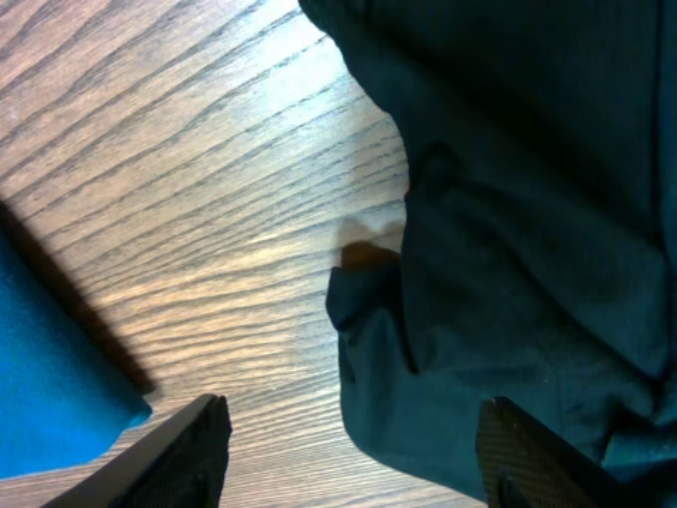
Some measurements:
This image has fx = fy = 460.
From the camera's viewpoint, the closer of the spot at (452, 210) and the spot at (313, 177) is the spot at (452, 210).
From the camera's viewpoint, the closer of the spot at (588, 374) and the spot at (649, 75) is the spot at (649, 75).
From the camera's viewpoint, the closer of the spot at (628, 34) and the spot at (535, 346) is the spot at (628, 34).
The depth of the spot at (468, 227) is 14 cm.
